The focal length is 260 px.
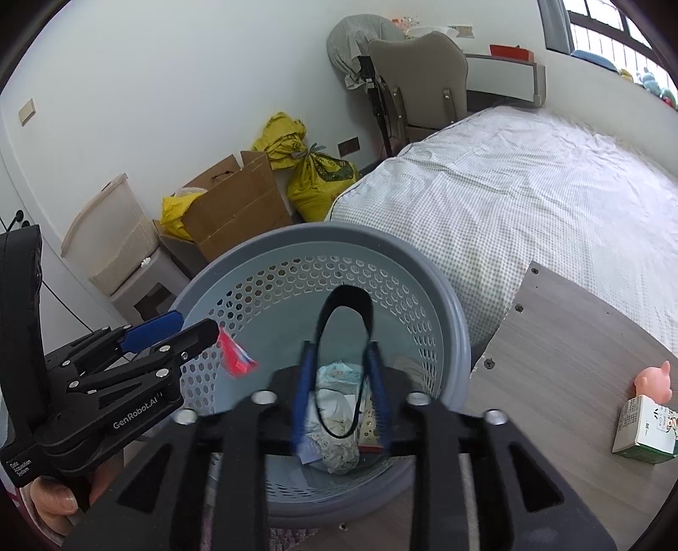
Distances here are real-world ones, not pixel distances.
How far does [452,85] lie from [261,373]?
1173 millimetres

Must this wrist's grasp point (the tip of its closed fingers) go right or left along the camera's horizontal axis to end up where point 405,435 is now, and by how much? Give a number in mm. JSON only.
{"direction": "right", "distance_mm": 19}

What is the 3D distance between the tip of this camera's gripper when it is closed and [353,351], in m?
0.257

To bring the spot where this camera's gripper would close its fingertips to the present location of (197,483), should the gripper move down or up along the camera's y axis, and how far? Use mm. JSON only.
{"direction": "down", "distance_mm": 20}

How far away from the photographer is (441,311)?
172 millimetres

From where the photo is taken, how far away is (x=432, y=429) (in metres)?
0.063

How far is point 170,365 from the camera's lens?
0.110m

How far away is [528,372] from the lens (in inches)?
5.48

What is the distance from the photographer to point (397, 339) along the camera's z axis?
27.4cm

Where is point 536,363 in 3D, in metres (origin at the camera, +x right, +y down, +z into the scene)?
(0.141, 0.057, 0.141)

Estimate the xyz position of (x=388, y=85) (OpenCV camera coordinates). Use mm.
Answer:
(237, -953, 970)

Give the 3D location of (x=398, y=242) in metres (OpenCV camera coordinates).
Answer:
(0.051, -0.036, 0.219)

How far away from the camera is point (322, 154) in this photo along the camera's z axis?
1.145 meters

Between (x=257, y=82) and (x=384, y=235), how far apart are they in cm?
120.6

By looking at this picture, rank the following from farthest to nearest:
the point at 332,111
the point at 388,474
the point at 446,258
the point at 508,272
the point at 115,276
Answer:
the point at 332,111 → the point at 115,276 → the point at 446,258 → the point at 508,272 → the point at 388,474

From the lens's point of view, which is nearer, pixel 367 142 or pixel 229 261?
pixel 229 261

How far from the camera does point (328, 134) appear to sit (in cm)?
130.9

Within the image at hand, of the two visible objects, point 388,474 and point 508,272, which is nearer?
point 388,474

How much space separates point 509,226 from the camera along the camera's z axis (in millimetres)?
349

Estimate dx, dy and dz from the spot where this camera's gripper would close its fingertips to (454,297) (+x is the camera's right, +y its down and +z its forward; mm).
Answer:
(79, -27, 41)

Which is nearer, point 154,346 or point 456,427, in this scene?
point 456,427

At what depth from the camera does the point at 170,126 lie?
2.535ft

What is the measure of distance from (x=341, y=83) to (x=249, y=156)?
0.738 meters

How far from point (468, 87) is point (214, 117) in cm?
120.4

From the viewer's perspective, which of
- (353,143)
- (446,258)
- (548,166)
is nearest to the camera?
(446,258)

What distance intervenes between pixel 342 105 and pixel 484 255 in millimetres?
1367

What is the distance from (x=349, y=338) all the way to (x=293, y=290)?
0.108 meters
